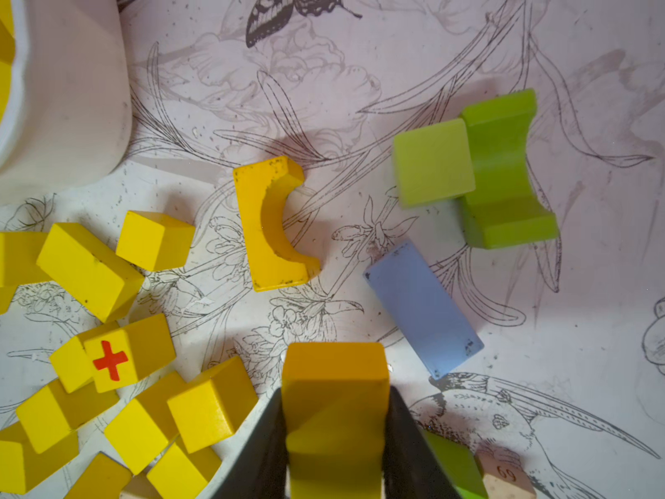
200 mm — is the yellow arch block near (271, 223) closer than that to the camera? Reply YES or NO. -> YES.
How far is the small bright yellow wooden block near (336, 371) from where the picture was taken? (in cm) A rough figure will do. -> Close to 8 cm.
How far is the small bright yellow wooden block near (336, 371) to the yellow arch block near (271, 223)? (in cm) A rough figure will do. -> Estimated: 9 cm.
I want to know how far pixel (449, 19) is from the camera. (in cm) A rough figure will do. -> Approximately 14 cm.
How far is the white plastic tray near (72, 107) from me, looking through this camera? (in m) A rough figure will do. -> Maybe 0.13 m.
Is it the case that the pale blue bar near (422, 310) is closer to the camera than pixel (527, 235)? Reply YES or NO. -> NO.
